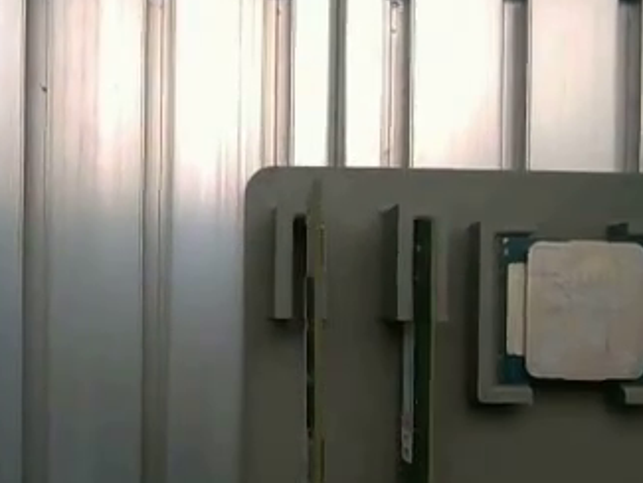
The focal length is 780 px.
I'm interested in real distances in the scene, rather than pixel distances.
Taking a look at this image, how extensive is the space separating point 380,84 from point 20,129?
0.396 ft

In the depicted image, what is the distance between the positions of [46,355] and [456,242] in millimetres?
139

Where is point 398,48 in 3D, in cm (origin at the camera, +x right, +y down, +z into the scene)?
(2.6, -6.4, 27.4)

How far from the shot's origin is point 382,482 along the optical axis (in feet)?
0.816

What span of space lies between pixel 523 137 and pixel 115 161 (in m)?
0.137

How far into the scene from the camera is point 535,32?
10.91 inches

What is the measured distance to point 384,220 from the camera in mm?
256

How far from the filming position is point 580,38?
0.279 metres

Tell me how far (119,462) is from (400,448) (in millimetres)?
92

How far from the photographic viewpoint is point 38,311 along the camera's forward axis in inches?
9.92

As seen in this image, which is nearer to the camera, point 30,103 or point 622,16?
point 30,103

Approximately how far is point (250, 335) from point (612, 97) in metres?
0.147

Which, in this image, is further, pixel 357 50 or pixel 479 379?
pixel 357 50

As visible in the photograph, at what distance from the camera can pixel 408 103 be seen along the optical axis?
0.888 ft

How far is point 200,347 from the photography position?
0.253 meters

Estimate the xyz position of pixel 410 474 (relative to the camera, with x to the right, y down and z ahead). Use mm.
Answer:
(27, 72, 237)

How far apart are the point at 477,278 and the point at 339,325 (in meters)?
0.046

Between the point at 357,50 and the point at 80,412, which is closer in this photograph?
the point at 80,412

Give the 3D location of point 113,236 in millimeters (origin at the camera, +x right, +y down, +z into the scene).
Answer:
(-69, -2, 256)

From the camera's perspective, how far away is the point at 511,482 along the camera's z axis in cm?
25.3

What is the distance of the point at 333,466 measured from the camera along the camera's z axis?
9.76 inches
